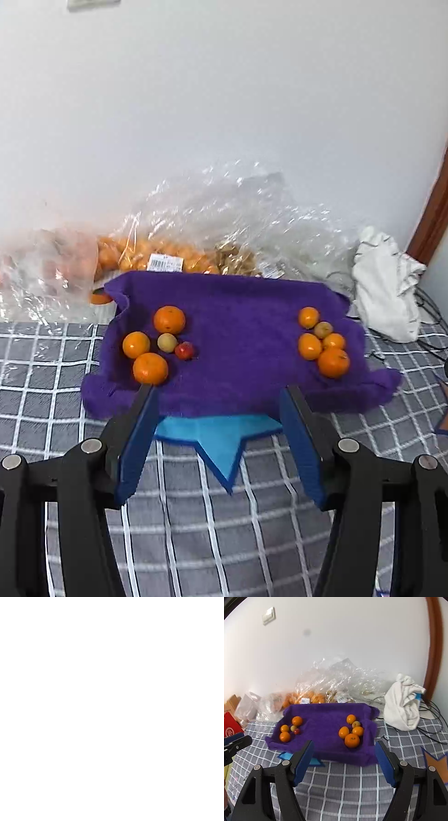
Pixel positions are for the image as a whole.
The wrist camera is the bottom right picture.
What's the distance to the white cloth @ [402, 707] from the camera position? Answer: 11.2in
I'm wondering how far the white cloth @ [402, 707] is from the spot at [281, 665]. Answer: 23.2in
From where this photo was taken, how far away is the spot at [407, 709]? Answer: 11.4in
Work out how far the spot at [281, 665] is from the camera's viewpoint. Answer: 19.2in
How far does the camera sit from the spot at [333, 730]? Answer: 13.8in
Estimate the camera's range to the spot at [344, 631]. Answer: 14.2in
